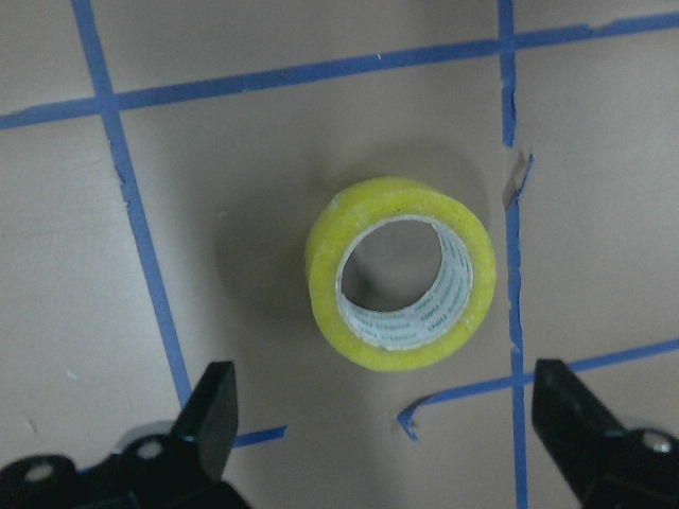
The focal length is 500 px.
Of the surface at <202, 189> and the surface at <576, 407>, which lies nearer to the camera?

surface at <576, 407>

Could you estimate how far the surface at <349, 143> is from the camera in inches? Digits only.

12

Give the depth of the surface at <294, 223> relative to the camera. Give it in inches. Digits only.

12

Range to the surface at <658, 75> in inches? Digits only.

13

